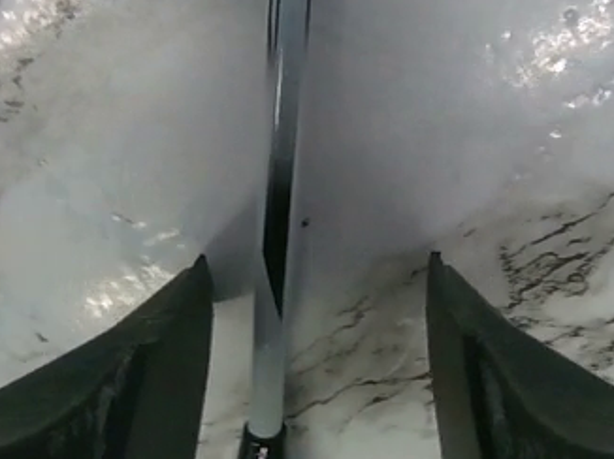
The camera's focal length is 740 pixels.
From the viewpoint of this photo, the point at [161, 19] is 13.0 centimetres away.
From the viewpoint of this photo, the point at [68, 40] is 13.3 centimetres away.
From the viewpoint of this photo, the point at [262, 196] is 14.4 centimetres away.
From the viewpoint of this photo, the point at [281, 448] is 16.9 centimetres away.
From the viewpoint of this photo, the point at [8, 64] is 13.5 centimetres away.
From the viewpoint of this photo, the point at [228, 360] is 10.9 centimetres away.
